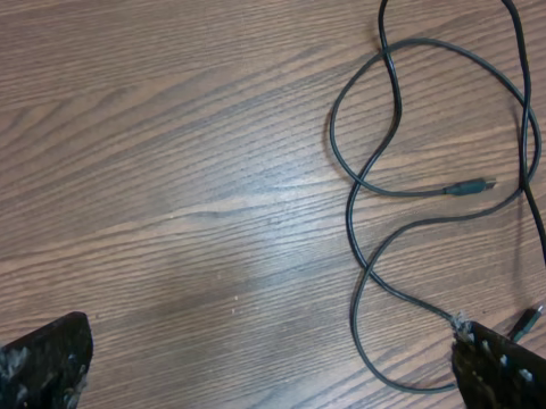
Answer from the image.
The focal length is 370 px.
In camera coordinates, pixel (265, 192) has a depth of 33 cm.
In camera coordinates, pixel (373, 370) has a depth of 31 cm.
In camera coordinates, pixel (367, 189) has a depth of 33 cm.
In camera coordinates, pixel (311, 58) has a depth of 35 cm.
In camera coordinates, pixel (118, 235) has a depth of 31 cm.
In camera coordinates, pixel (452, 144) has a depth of 35 cm.
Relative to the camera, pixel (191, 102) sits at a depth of 33 cm.
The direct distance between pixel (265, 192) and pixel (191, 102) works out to 10 cm.
